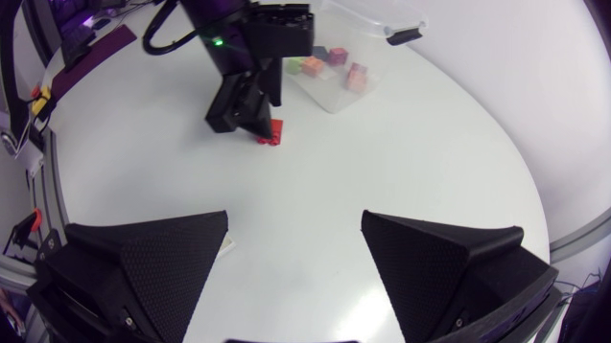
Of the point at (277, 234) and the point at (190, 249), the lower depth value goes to the point at (190, 249).
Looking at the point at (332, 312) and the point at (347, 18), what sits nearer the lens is the point at (347, 18).
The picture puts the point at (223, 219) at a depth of 9.8 centimeters.
